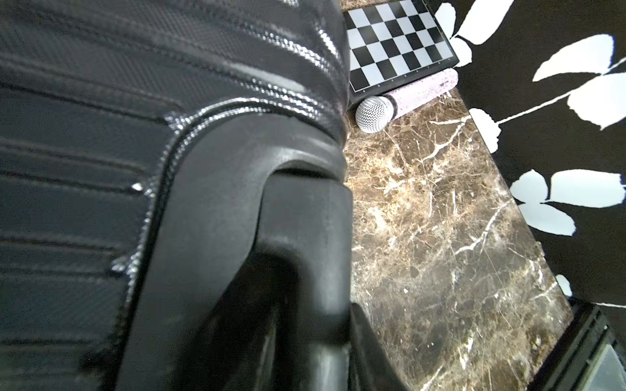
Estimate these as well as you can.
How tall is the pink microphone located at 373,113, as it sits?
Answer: 4.5cm
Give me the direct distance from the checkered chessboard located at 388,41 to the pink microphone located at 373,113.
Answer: 14.6cm
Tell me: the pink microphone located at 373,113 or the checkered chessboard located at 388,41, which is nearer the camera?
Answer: the pink microphone
